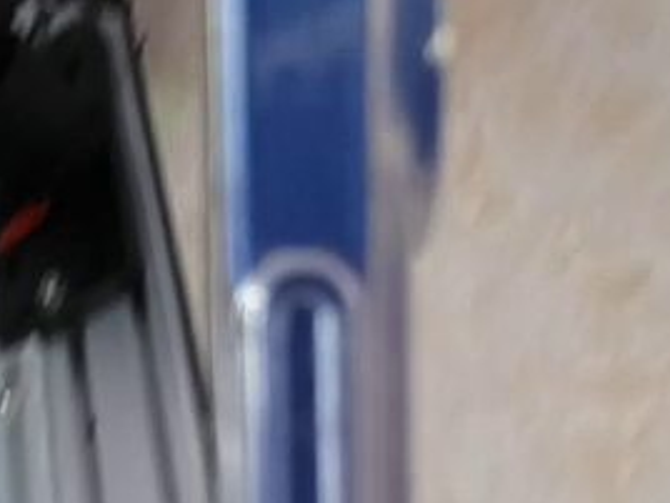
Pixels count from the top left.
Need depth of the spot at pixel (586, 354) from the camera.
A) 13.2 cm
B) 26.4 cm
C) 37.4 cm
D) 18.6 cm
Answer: C) 37.4 cm
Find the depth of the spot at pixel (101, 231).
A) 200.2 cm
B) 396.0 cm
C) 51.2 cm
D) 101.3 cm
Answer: C) 51.2 cm
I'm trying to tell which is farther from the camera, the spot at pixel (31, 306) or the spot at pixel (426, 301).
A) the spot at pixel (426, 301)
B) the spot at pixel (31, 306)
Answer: B) the spot at pixel (31, 306)
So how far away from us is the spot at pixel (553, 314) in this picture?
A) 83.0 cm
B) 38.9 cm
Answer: B) 38.9 cm
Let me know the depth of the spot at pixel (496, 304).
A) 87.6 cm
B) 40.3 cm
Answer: B) 40.3 cm
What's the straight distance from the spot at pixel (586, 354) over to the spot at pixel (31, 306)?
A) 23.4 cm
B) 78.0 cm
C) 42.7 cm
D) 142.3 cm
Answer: A) 23.4 cm
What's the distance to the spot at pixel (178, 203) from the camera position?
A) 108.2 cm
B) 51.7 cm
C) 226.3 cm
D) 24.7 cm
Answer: B) 51.7 cm
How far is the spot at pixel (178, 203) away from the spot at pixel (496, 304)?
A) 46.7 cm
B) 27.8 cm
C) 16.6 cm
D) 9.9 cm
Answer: C) 16.6 cm
